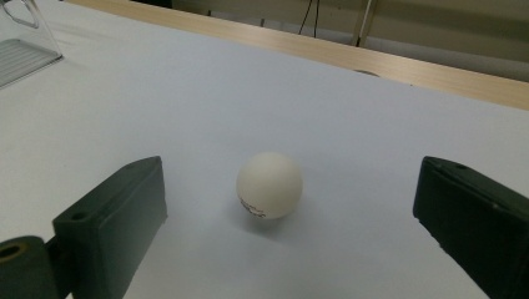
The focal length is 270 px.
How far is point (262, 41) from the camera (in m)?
0.39
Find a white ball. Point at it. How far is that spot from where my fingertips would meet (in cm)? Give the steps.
Where the fingertips would meet: at (285, 169), depth ≈ 11.2 cm
White ball: at (268, 177), depth ≈ 15.2 cm
Ahead = object depth - fingertip depth = 15.2 - 11.2 = 4.0 cm
Right of the fingertips ≈ -0.6 cm
Down from the fingertips ≈ 0.7 cm
Distance = √(ahead² + right² + down²) = √(4.0² + (-0.6)² + 0.7²) = 4.1 cm
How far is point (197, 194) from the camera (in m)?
0.18
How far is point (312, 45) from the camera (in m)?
0.39
